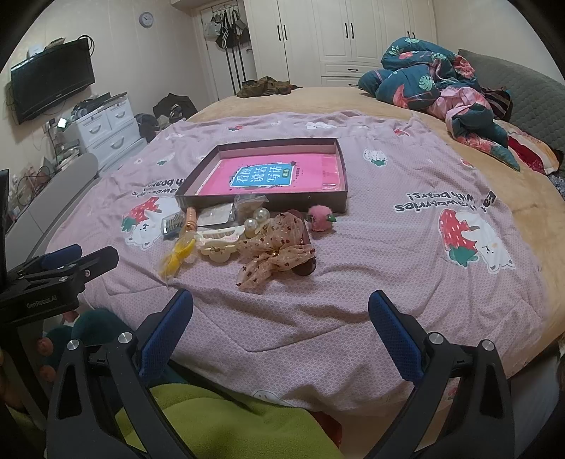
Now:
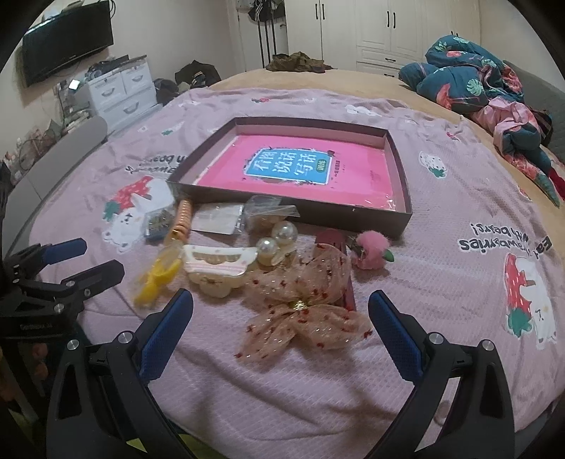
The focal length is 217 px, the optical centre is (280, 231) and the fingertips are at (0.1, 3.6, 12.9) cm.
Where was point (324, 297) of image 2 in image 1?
[288, 242]
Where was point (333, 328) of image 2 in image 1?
[293, 254]
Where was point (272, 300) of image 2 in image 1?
[256, 251]
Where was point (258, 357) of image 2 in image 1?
[251, 281]
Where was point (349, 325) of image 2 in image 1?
[303, 251]
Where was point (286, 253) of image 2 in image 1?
[263, 226]
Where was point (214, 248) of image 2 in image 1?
[216, 230]
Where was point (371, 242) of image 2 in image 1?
[317, 211]
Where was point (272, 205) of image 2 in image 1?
[251, 197]
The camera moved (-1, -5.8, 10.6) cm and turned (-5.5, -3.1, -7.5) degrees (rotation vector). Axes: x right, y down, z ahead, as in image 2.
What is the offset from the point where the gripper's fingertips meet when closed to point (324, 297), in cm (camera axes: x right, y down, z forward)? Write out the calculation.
Same point in image 1: (288, 242)
Lens distortion: small
With the camera's turn undone = (288, 242) rotated by (5.5, 3.1, 7.5) degrees = (300, 223)
Shift in y = 223 - 297 = -74 px
Pixels from centre = 223 - 231 = -8 px
Depth = (focal length * move down - pixels from centre * move ahead) / shift = (217 * (-5.8) - (-8) * 10.6) / (-74) = (-1258.6 - (-84.8)) / (-74) = -1173.8 / (-74) = 15.9 cm
Right of the camera ~ 3.4 cm
Down from the camera ~ 5.1 cm
From the fingertips = (right, down, depth) - fingertips = (3.4, 5.1, 15.9) - (0.1, 3.6, 12.9) = (3.3, 1.5, 3.0) cm
Would closing now pinch that exact spot? no
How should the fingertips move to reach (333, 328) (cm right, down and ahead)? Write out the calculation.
Same point in image 1: (293, 254)
Lens distortion: too large to triangulate
Depth by eye ~ 13.0 cm
Right of the camera ~ 3.5 cm
Down from the camera ~ 6.3 cm
From the fingertips = (right, down, depth) - fingertips = (3.5, 6.3, 13.0) - (0.1, 3.6, 12.9) = (3.4, 2.7, 0.1) cm
Would closing now pinch that exact spot? no
